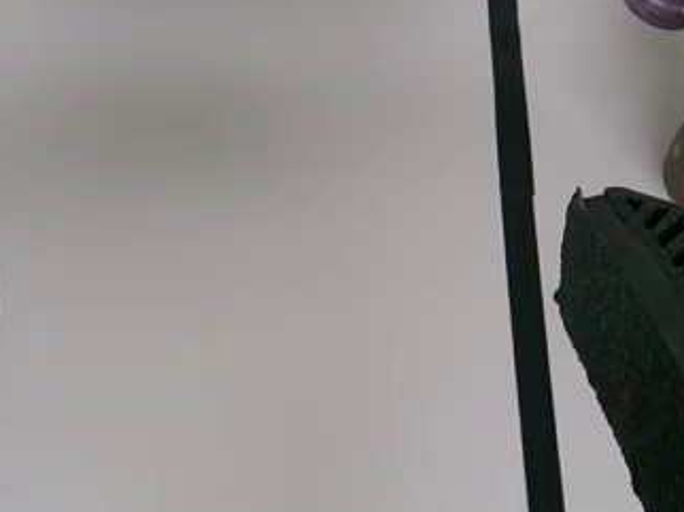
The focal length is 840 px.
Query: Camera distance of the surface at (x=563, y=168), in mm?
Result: 475mm
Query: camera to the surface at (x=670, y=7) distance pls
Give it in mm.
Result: 487mm
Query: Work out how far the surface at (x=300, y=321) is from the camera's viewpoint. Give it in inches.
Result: 17.5in
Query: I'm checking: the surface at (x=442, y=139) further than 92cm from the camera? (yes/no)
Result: no
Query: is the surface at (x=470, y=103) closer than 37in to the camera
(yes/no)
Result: yes
